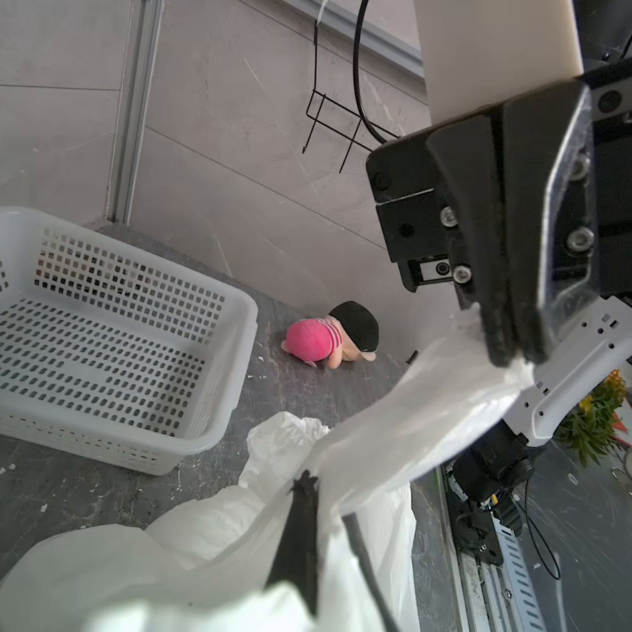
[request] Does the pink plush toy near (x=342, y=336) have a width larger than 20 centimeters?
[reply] No.
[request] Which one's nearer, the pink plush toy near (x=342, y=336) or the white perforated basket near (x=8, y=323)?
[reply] The white perforated basket.
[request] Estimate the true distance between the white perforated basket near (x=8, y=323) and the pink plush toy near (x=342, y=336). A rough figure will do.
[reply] 48 centimeters.
